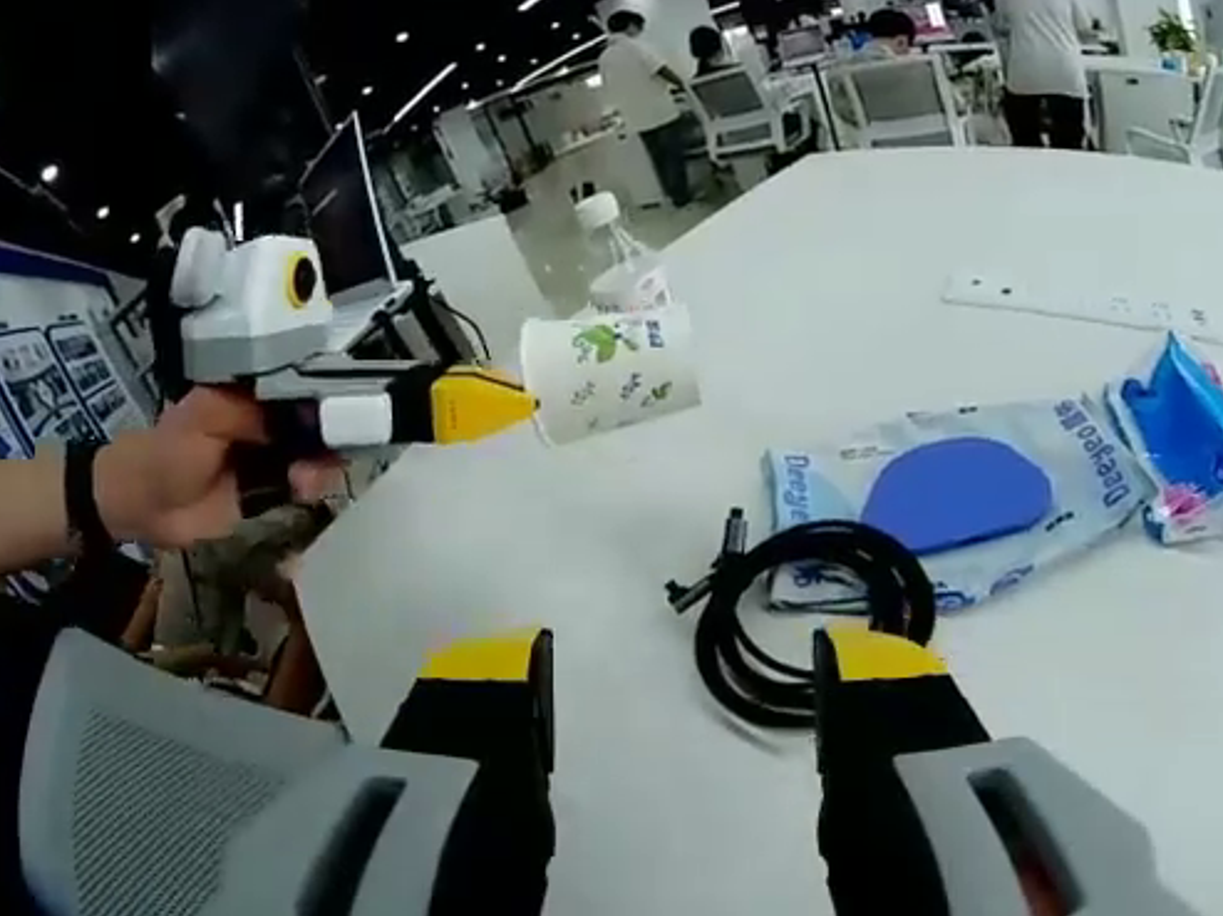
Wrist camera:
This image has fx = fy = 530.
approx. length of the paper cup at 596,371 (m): 0.08
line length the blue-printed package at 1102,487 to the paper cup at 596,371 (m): 0.27
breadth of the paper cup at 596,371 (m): 0.05
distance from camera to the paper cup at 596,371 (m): 0.24
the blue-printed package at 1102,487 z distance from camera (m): 0.21
